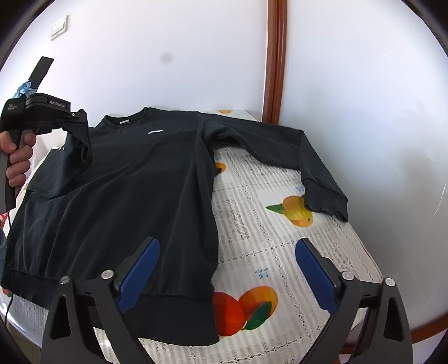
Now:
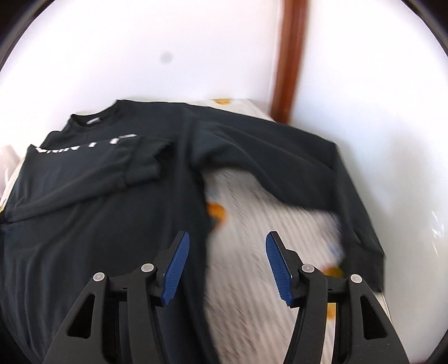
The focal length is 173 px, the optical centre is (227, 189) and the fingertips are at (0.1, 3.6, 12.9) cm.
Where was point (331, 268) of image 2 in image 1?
[296, 197]
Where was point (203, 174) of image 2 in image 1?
[211, 149]
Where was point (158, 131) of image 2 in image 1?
[178, 129]
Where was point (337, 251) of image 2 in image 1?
[301, 188]
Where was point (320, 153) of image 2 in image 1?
[291, 137]
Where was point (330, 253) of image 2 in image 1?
[296, 189]
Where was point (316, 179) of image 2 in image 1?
[287, 152]
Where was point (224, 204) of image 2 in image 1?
[225, 163]
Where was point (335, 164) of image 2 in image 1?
[301, 142]
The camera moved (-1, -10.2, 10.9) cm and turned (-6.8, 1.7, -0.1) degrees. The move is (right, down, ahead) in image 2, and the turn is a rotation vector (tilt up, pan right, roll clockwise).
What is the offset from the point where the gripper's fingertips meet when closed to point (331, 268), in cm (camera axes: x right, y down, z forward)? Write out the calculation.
Same point in image 1: (296, 197)
Lens distortion: too large to triangulate
Depth ≈ 15.0 cm
Right of the camera ≈ 11.4 cm
Down from the camera ≈ 8.6 cm
Offset = (right, down, depth) - fingertips = (11.4, 8.6, 15.0) - (0.1, 3.6, 12.9) = (11.3, 5.0, 2.1) cm
Would the fingertips close on that exact spot? no
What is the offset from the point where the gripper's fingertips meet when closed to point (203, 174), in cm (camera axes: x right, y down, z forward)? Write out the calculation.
Same point in image 1: (211, 149)
Lens distortion: small
Corrected for the turn = (211, 149) rotated by (6.8, -1.7, 0.1) degrees = (205, 126)
Shift in y = 126 - 174 = -48 px
Pixels from centre = 126 - 189 = -63 px
Depth = (focal length × move down - pixels from centre × move ahead) / shift = (173 × (-10.2) - (-63) × 10.9) / (-48) = (-1764.6 - (-686.7)) / (-48) = -1077.9 / (-48) = 22.5 cm
Right of the camera = (x - centre x) × depth / focal length = (203 - 227) × 22.5 / 173 = -3.1 cm
Down from the camera = (y - centre y) × depth / focal length = (174 - 189) × 22.5 / 173 = -2.0 cm
Offset = (right, down, depth) - fingertips = (-3.1, -2.0, 22.5) - (0.1, 3.6, 12.9) = (-3.2, -5.6, 9.6) cm
Would the fingertips close on that exact spot? no
